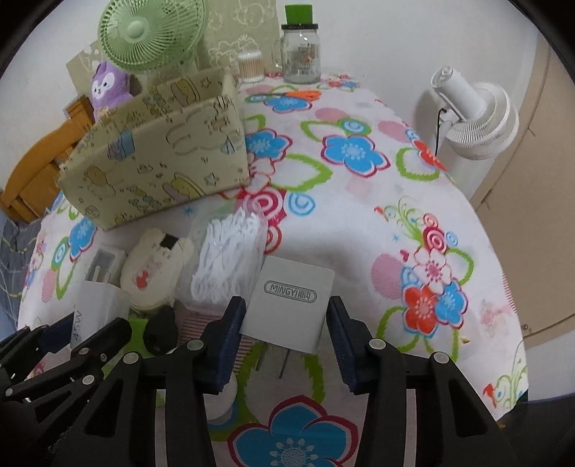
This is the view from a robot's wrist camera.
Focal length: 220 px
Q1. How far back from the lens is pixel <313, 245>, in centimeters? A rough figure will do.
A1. around 18 cm

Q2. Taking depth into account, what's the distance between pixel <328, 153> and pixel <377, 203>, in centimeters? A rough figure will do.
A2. around 9 cm

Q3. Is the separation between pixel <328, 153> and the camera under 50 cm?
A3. yes

